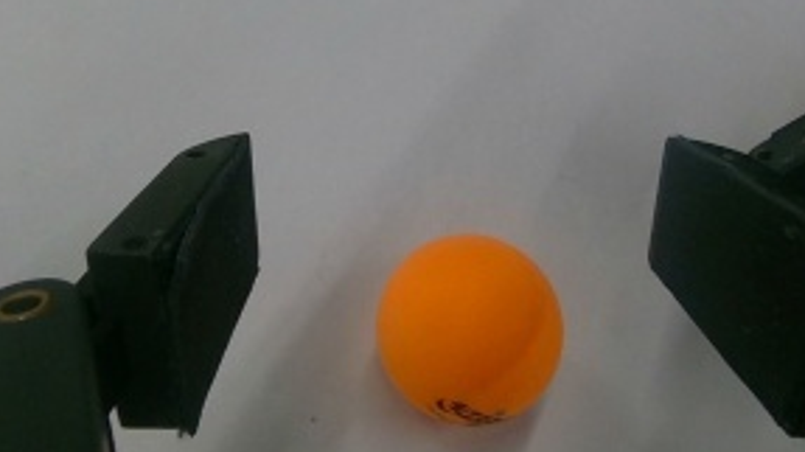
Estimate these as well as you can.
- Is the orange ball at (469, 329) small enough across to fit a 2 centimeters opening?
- No.
